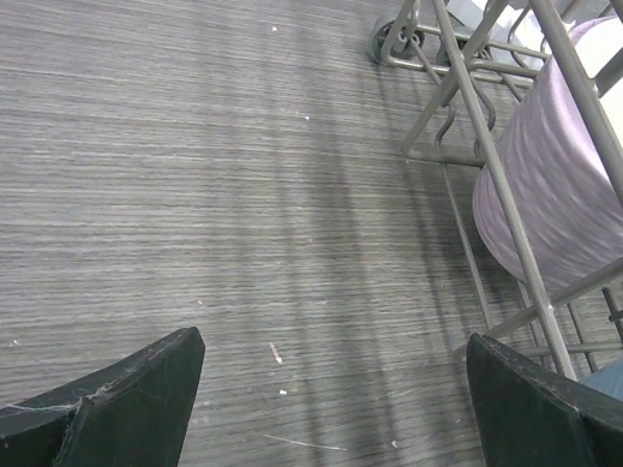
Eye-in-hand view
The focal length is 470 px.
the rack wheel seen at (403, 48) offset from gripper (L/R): 42 mm to the right
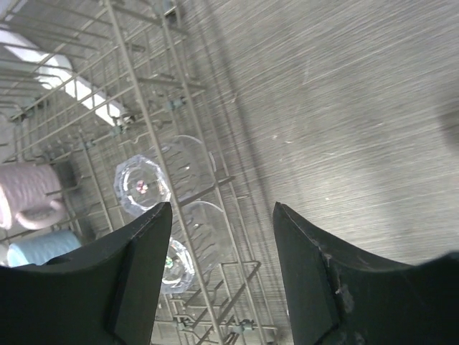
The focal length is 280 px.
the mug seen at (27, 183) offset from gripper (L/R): 308 mm to the left
